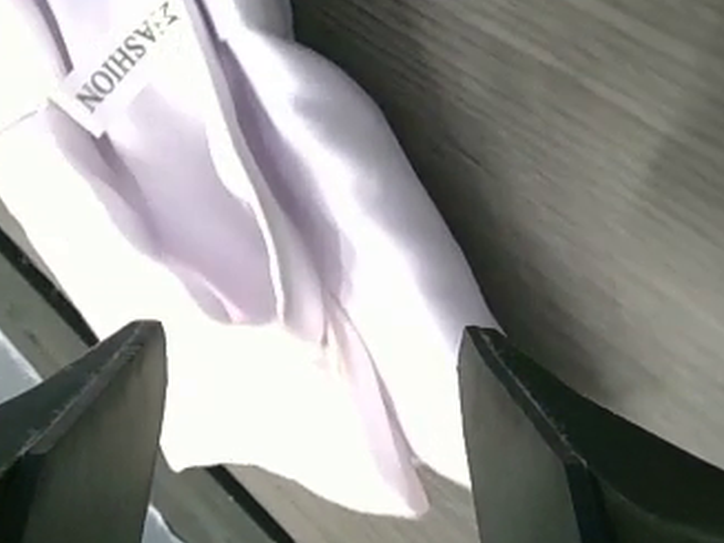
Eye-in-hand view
[request] Follow the gripper's pointing line: does it get within 2 centimetres of the white shirt @ x=169, y=105?
[reply] No
[request] left or right for the small printed label @ x=118, y=67
[reply] Left
[request] From the tips of the fingers, how far forward along the approach axis is the small printed label @ x=118, y=67?
[reply] Approx. 9.0 centimetres
